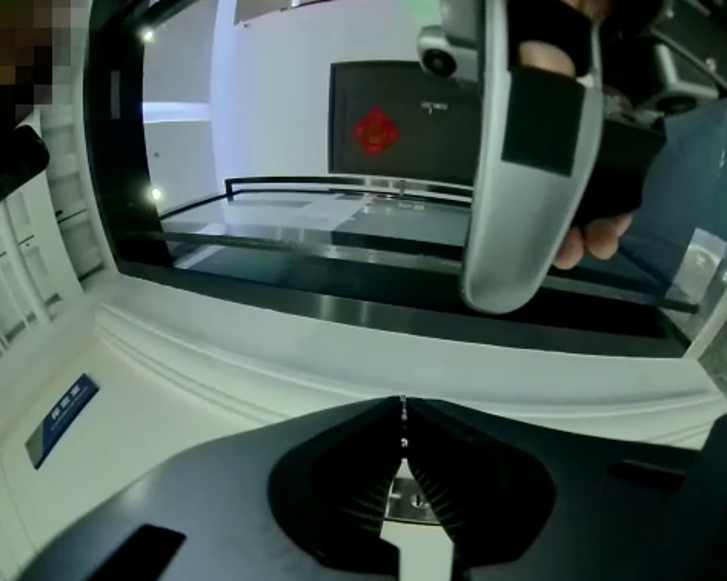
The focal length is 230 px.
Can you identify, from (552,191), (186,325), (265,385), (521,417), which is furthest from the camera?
(186,325)

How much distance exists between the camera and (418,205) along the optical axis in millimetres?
1047

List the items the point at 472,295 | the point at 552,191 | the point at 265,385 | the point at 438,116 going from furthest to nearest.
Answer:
the point at 438,116 > the point at 265,385 > the point at 472,295 > the point at 552,191

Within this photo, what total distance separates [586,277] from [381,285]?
21.00 inches

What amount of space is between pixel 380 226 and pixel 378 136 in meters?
3.131

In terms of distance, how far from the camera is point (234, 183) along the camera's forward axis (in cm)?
141.8

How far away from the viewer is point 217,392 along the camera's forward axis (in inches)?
16.28

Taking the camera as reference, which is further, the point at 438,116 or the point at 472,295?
the point at 438,116

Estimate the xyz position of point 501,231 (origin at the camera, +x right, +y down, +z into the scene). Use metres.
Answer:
(0.045, -0.020, 0.066)

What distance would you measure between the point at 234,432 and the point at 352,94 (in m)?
4.025

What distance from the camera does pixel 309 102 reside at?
9.977ft

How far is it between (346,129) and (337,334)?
3.600 m

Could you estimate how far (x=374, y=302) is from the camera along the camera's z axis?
0.559 m

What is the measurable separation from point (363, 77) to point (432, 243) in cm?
368.5

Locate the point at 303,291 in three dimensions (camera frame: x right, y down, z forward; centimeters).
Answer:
(-15.6, 0.2, 60.3)

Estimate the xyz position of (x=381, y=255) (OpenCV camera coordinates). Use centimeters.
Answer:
(4.2, -8.1, 53.5)

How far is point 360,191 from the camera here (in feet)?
4.051

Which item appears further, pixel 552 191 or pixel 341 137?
pixel 341 137

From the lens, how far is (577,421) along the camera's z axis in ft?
0.983

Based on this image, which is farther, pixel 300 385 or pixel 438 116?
pixel 438 116

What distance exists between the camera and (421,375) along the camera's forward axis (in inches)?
18.43

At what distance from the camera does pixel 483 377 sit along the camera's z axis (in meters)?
0.451

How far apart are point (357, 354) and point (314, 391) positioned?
147 mm
